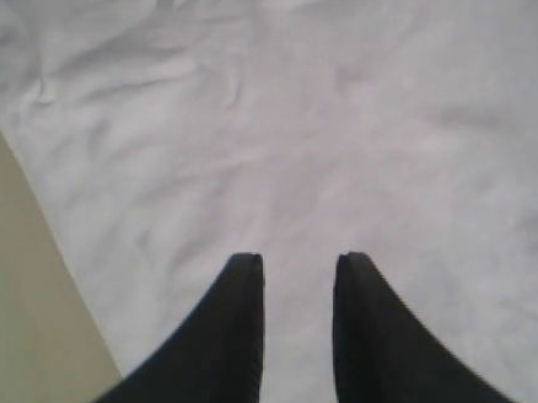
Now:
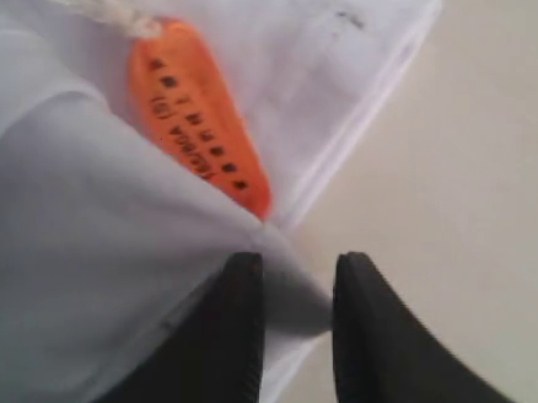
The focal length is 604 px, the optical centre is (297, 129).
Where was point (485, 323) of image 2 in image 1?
out of view
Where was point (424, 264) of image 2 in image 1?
out of view
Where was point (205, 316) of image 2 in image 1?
on the gripper
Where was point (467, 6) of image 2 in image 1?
out of view
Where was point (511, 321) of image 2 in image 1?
out of view
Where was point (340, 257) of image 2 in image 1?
on the gripper
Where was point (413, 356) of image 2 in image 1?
on the gripper
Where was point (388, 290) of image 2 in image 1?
on the gripper
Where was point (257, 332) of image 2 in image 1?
on the gripper
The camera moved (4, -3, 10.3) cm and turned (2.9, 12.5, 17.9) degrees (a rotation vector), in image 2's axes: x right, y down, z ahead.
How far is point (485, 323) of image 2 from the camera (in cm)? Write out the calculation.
Same point in image 1: out of view, so can't triangulate
Depth by eye ~ 13.7 cm
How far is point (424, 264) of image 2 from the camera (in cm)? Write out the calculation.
Same point in image 1: out of view, so can't triangulate
Depth by eye ~ 14.0 cm
